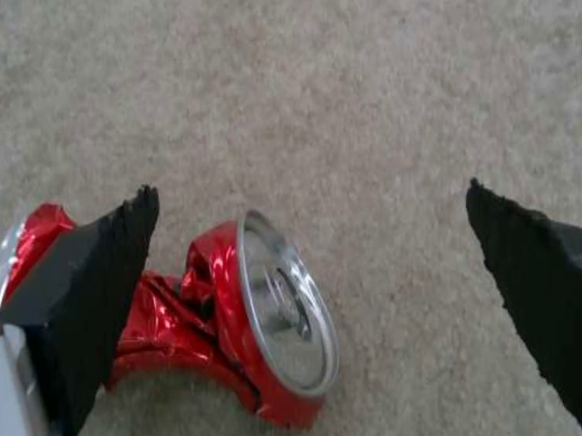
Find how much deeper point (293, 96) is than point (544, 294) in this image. My estimate is 12.1 centimeters.
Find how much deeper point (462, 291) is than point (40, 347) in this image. My estimate is 9.5 centimeters.
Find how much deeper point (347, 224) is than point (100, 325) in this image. My estimate is 9.3 centimeters.
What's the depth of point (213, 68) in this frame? That's 22.5 centimeters.
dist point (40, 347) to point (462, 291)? Looks like 15.2 centimeters.
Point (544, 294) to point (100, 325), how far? Estimated: 10.4 centimeters.
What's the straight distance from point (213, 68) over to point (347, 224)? Close to 11.1 centimeters.
